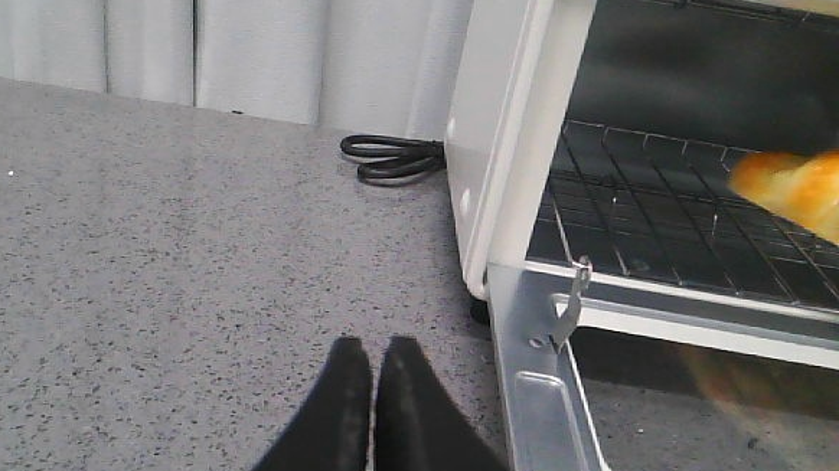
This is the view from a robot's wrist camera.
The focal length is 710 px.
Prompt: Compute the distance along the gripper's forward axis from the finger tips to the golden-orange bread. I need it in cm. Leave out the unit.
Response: 22

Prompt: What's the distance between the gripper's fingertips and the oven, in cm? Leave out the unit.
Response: 43

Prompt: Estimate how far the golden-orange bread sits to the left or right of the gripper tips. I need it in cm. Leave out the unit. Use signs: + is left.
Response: -20

